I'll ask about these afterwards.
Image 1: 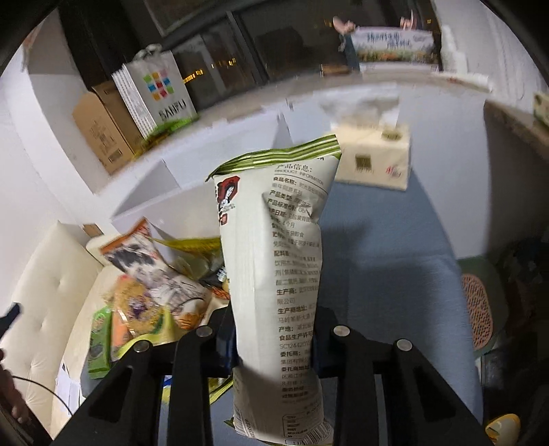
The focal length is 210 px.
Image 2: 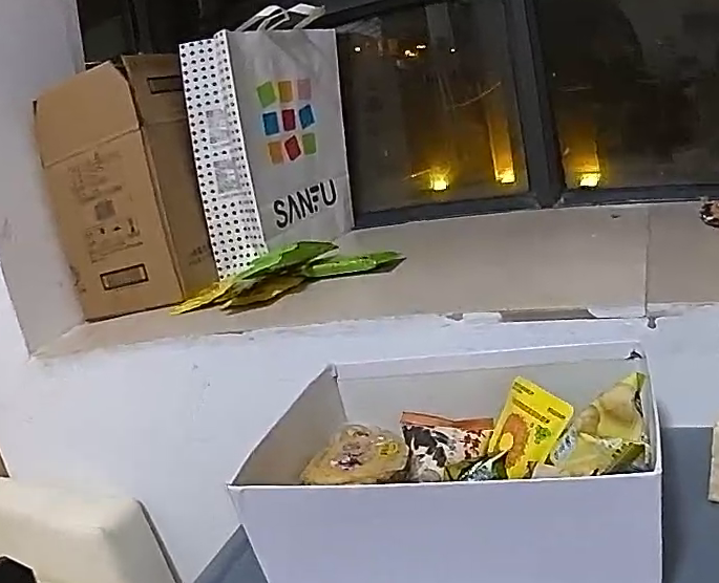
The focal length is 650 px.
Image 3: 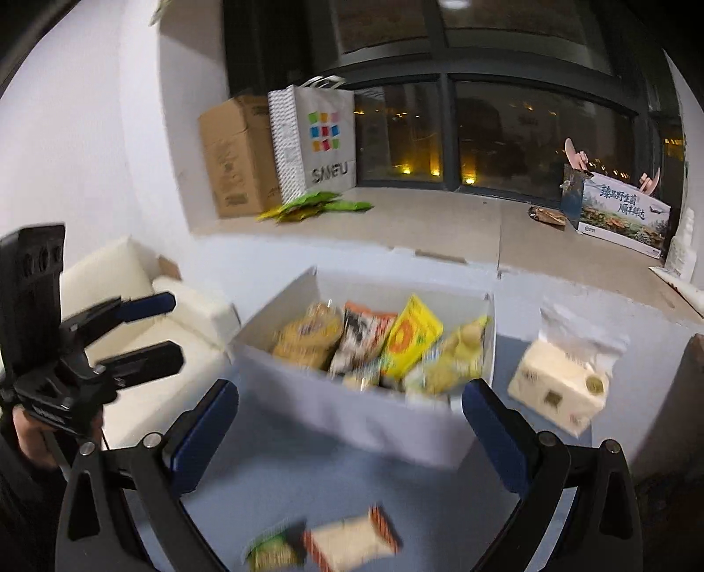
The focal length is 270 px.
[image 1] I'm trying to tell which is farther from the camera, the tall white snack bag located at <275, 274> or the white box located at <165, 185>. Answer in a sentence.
As for the tall white snack bag located at <275, 274> and the white box located at <165, 185>, the farther away is the white box.
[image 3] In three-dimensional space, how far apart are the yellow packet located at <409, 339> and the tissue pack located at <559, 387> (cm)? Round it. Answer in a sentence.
The real-world distance between the yellow packet located at <409, 339> and the tissue pack located at <559, 387> is approximately 21 cm.
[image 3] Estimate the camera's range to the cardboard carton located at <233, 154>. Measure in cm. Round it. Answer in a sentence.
Along the camera's viewing axis, the cardboard carton located at <233, 154> is 69 cm out.
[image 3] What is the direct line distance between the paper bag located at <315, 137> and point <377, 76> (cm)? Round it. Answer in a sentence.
Point <377, 76> lies at a distance from the paper bag located at <315, 137> of about 34 cm.
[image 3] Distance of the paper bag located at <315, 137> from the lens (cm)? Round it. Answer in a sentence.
The picture puts the paper bag located at <315, 137> at a depth of 74 cm.
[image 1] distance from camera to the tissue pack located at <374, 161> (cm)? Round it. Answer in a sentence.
As far as I can tell, the tissue pack located at <374, 161> is 26 cm from the camera.
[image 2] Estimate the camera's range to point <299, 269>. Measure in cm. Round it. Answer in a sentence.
Seen from the camera, point <299, 269> lies at a depth of 91 cm.
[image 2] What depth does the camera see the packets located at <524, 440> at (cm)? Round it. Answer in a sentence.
The packets located at <524, 440> are at a depth of 47 cm.
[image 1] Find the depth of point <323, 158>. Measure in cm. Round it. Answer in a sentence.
As far as I can tell, point <323, 158> is 10 cm from the camera.
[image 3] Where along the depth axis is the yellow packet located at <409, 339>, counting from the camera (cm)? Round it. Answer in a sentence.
Looking through the camera, the yellow packet located at <409, 339> is about 34 cm away.
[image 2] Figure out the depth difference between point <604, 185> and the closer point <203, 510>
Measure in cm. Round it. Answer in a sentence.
Point <604, 185> is farther from the camera than point <203, 510> by 17 cm.
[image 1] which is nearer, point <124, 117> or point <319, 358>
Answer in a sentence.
Looking at point <124, 117> and point <319, 358>, what sits nearer the lens is point <319, 358>.
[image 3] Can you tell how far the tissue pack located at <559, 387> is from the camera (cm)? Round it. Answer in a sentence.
The z-distance from the camera to the tissue pack located at <559, 387> is 24 cm.
